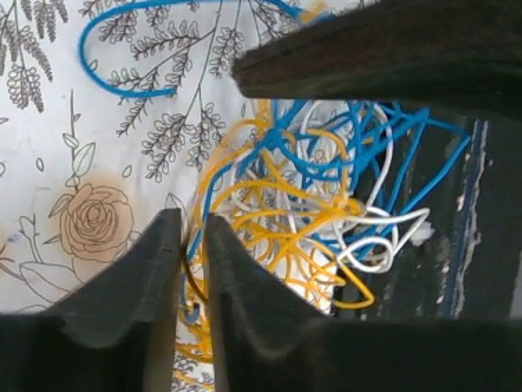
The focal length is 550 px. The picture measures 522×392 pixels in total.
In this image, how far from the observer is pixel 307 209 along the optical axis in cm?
22.6

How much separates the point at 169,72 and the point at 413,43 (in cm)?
13.1

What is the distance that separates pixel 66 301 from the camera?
84 mm

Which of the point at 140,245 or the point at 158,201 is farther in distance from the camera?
the point at 158,201

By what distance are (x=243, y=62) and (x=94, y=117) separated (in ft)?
0.326

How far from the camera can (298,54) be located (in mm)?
76

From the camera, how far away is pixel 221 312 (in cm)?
8.7

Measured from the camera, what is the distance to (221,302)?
0.088 meters

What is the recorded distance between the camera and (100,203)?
0.180m

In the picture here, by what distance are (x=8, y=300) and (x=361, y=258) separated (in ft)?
0.509

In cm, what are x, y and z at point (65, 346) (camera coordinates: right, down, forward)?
(-1.4, 1.1, 4.0)

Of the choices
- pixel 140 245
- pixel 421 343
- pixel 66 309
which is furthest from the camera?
pixel 140 245

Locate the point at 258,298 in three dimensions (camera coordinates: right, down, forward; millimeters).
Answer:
(-1, 16, 87)

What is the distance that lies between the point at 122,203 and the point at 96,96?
0.038 m

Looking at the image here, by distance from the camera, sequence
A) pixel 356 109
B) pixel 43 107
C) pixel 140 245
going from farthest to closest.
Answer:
pixel 356 109 → pixel 43 107 → pixel 140 245

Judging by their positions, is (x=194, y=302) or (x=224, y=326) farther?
(x=194, y=302)

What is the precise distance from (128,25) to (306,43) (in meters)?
0.115

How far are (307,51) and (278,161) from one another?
143 millimetres

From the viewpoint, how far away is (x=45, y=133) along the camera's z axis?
0.164 metres

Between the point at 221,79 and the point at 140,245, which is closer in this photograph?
the point at 140,245

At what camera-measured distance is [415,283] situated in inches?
11.32

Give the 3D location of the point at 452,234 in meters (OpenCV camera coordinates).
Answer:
(0.098, 0.019, 0.294)

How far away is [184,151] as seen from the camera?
0.194 meters
